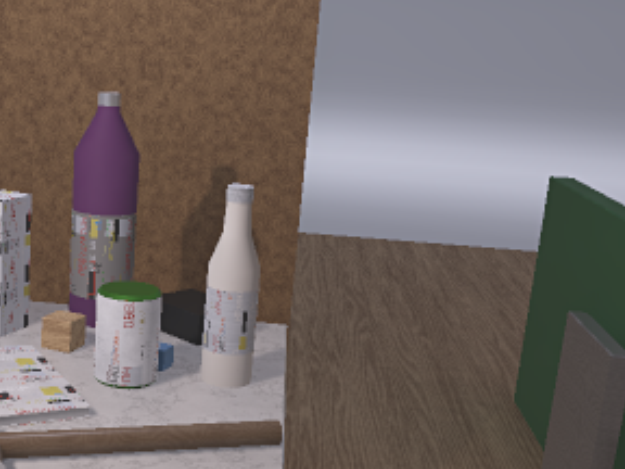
The range from the camera to the point at (228, 33) is 162.7 cm.
Along the camera's viewing axis, the bottle at (103, 207) is 128.0 cm out.
Looking through the camera, the point at (150, 261) is about 169.9 cm away.
The depth of the can at (126, 335) is 108.6 cm.
The camera is separated from the hammer at (105, 441) by 91.5 cm.
Straight-line distance, the book at (1, 387) to the can at (126, 335): 15.0 cm.
From the viewpoint of this photo, the book at (1, 387) is 103.0 cm away.
